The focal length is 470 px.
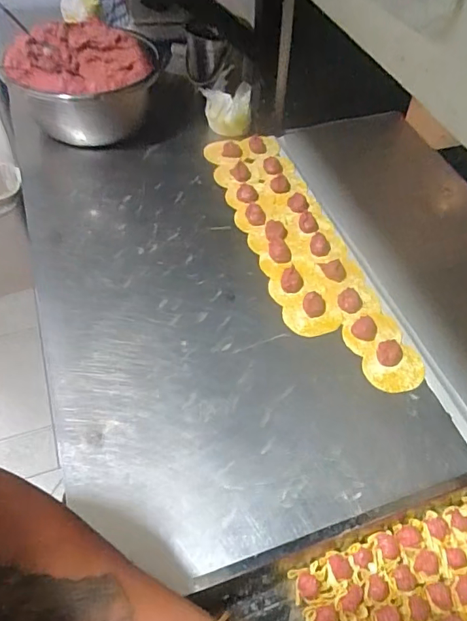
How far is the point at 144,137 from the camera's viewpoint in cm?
92.2

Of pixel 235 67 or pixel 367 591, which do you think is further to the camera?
pixel 235 67

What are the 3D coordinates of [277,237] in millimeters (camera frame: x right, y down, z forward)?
(74, -120, 775)

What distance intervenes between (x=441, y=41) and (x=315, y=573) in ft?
2.006

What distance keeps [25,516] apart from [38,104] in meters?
0.718

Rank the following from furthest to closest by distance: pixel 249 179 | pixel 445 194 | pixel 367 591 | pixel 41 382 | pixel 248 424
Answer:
pixel 41 382 → pixel 445 194 → pixel 249 179 → pixel 248 424 → pixel 367 591

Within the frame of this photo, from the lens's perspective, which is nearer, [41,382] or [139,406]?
[139,406]

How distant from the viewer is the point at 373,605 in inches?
17.08

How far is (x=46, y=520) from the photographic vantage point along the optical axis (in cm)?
35.2

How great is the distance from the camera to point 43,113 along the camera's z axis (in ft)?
2.786

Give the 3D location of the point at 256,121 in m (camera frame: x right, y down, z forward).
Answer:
(0.049, -0.382, 0.964)

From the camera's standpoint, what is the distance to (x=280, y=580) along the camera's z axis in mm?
457

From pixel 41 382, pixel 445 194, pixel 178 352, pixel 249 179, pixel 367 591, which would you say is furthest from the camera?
pixel 41 382

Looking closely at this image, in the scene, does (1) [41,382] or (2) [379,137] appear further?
(1) [41,382]

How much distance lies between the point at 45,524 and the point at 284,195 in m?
0.658

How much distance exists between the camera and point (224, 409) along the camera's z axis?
0.595 m

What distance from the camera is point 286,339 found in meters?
0.666

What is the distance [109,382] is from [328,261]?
1.256ft

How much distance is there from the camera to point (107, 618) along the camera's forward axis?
1.122ft

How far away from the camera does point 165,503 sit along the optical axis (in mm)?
524

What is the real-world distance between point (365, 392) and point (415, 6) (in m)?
0.474

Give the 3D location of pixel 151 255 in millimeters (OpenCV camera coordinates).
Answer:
(-129, -86, 762)

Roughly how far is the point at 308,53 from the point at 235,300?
18.48 inches
